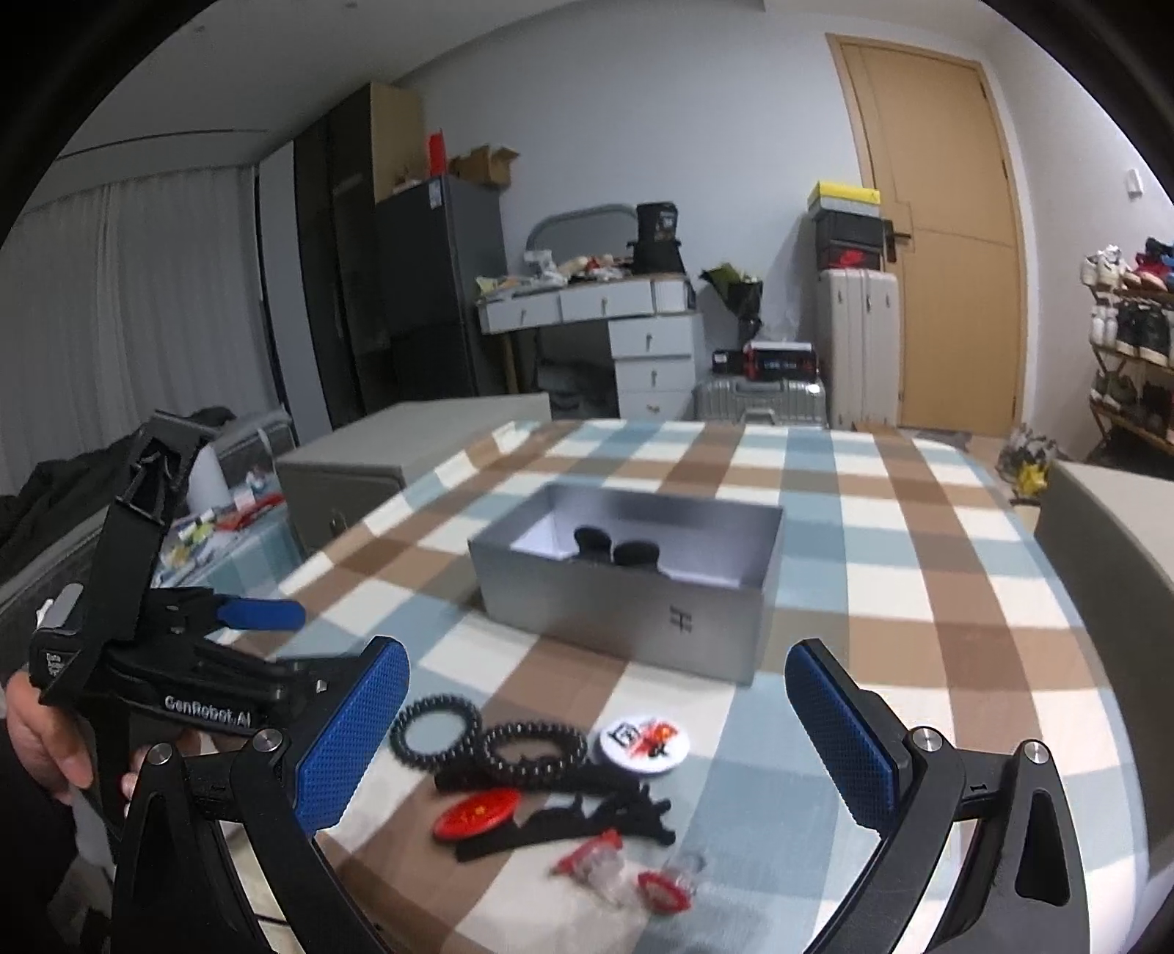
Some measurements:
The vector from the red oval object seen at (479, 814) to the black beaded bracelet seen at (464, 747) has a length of 5 centimeters.
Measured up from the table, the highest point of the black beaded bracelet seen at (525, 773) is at 2 centimeters.
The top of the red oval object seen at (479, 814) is 3 centimeters above the table.
